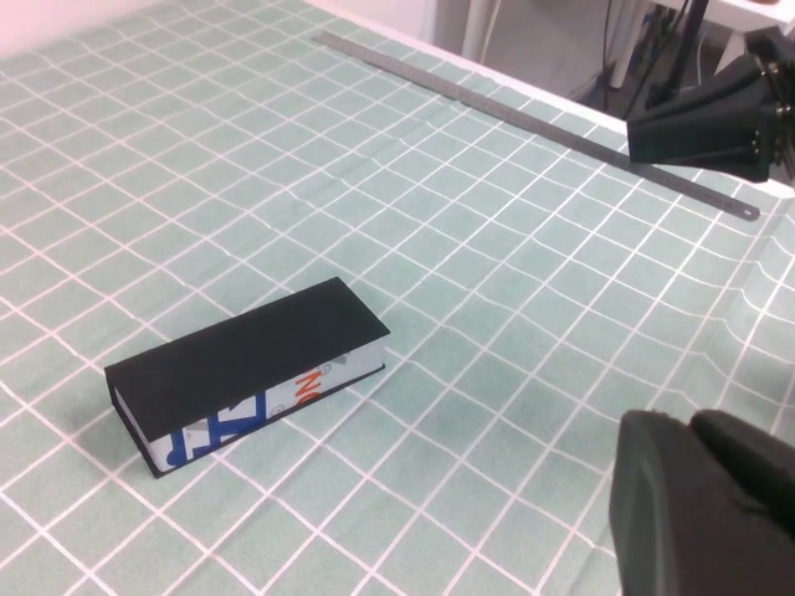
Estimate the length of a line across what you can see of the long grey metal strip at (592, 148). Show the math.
Real size ~ 52.2 cm
Endpoints: (317, 35), (758, 217)
Apparent size = sqrt((758 - 317)**2 + (217 - 35)**2) = 477 px
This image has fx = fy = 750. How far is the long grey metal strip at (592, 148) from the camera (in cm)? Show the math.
Depth = focal length * real size / apparent size = 750 * 52.2 / 477 = 82.1 cm
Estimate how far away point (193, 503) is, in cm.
43.7
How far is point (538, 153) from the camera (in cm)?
75.1
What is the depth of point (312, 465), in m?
0.463
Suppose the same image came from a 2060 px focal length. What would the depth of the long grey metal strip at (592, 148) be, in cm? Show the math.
Depth = focal length * real size / apparent size = 2060 * 52.2 / 477 = 225.4 cm
